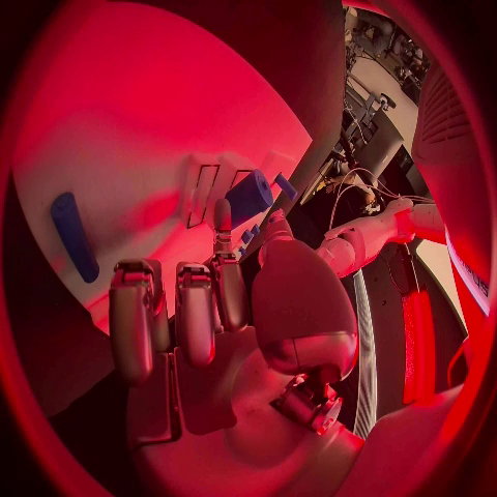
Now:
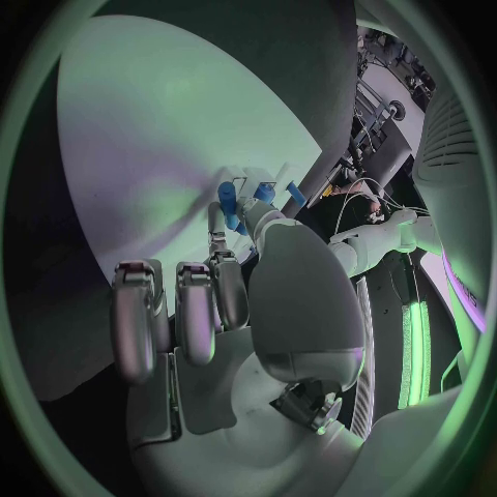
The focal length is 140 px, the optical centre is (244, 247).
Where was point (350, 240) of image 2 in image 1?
[346, 235]
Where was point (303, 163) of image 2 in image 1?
[292, 152]
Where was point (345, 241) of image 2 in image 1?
[340, 236]
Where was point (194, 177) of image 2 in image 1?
[153, 168]
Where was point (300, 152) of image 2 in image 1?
[288, 139]
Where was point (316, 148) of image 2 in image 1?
[306, 137]
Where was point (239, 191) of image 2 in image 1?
[213, 181]
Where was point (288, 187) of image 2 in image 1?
[276, 180]
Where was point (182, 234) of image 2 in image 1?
[152, 238]
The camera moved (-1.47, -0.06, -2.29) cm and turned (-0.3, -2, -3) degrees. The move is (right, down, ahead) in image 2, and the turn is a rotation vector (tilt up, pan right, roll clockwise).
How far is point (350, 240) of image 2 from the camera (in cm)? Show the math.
Match in image 1: (346, 235)
Lens distortion: too large to triangulate
Depth ≈ 34.0 cm
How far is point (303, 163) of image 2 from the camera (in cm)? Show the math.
Match in image 1: (292, 152)
Lens distortion: too large to triangulate
Depth ≈ 23.3 cm
